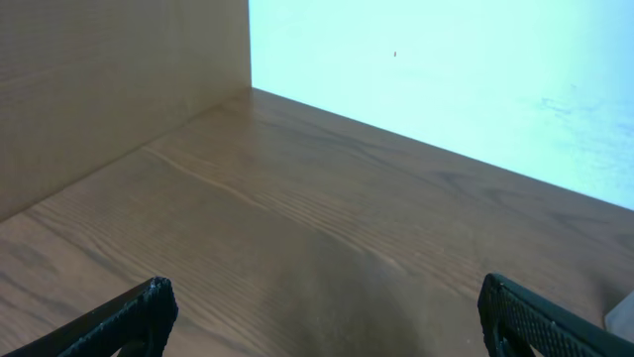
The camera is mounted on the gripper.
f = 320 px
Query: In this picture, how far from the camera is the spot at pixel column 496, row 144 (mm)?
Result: 630 mm
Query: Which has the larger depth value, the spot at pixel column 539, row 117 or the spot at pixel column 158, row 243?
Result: the spot at pixel column 539, row 117
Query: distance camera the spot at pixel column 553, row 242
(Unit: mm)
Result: 498 mm
